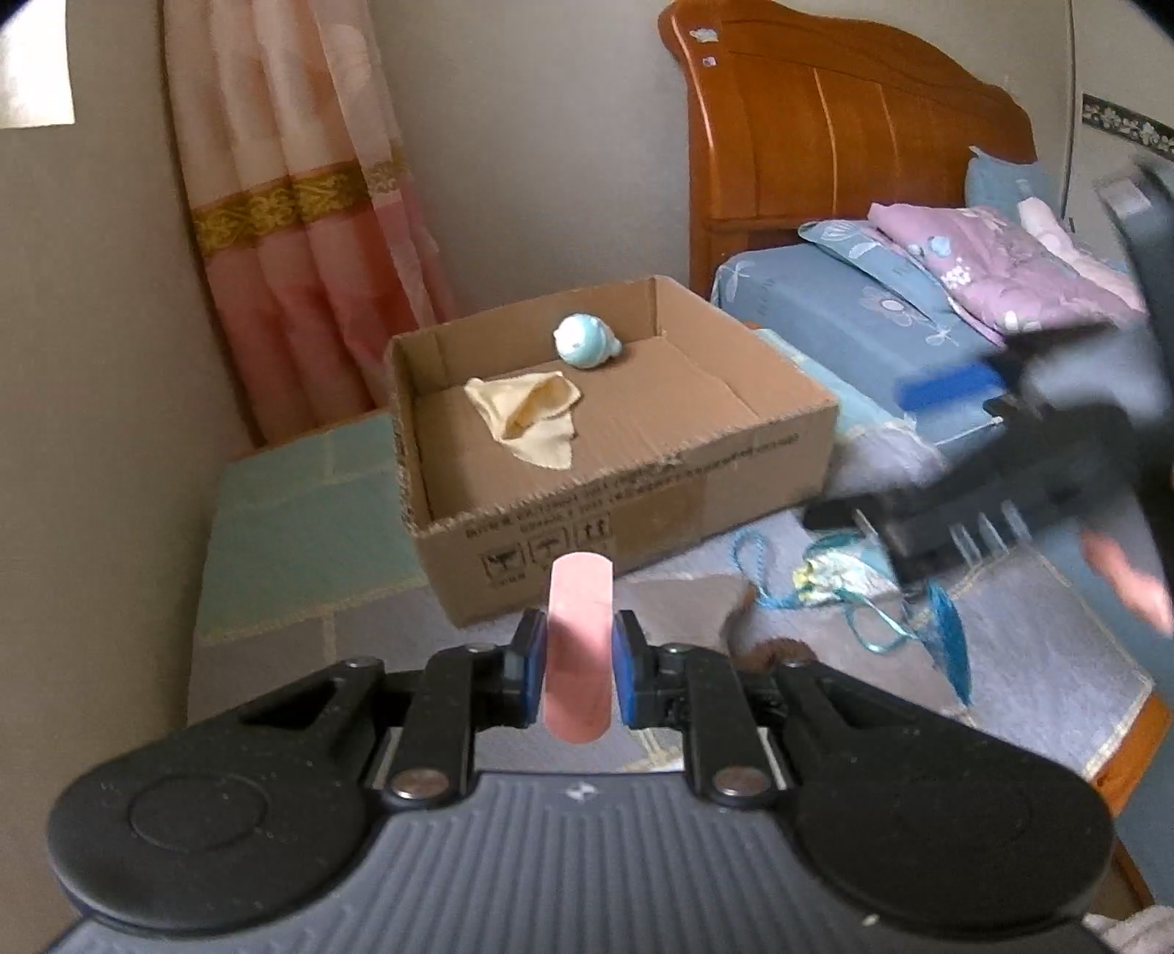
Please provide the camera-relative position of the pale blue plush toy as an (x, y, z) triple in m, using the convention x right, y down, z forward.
(0.004, -0.128, 0.443)
